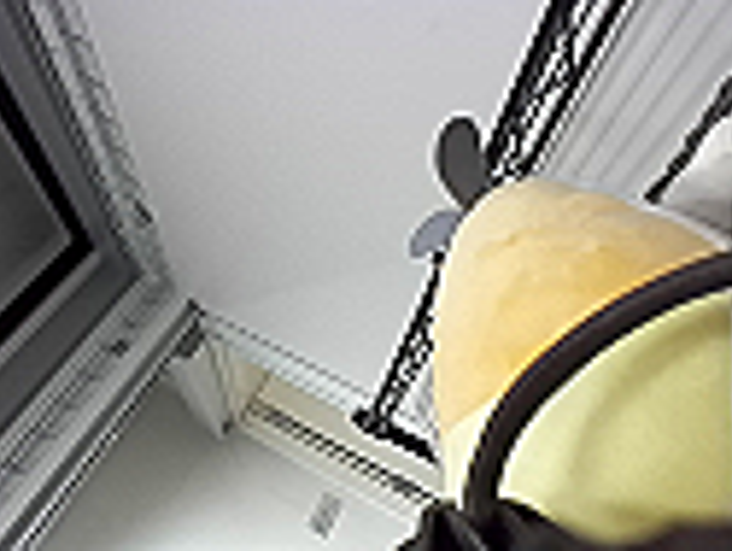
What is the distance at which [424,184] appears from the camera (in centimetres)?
85.3

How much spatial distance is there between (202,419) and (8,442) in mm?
1227

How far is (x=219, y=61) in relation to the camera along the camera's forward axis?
87.4 cm

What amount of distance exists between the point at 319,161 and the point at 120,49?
16.93 inches

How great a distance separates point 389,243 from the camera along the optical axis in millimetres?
1020

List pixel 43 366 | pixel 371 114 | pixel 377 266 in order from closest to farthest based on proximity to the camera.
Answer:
pixel 371 114 < pixel 377 266 < pixel 43 366

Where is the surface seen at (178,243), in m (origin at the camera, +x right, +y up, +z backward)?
(-0.531, 0.091, -1.484)

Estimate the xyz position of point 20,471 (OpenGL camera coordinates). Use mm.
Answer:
(-954, -544, -1449)

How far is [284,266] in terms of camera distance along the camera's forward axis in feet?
4.254

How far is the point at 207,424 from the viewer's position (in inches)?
105.99

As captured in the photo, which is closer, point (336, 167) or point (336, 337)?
point (336, 167)

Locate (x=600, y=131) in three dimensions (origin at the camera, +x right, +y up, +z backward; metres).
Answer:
(0.296, 0.181, -0.633)

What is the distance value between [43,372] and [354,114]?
1.326 metres

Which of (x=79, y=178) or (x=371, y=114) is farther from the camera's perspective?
(x=79, y=178)

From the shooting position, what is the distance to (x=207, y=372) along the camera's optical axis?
2275 mm

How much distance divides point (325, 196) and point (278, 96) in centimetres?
21.1

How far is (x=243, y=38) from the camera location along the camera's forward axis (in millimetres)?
812

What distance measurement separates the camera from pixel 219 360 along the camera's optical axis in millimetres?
2289

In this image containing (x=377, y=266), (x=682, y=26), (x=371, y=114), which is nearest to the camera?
(x=682, y=26)

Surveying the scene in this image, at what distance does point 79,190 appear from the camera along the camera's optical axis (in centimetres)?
138.4

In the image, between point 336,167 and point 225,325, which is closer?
point 336,167

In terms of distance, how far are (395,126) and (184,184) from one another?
2.114 ft

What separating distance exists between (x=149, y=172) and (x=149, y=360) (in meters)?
0.671
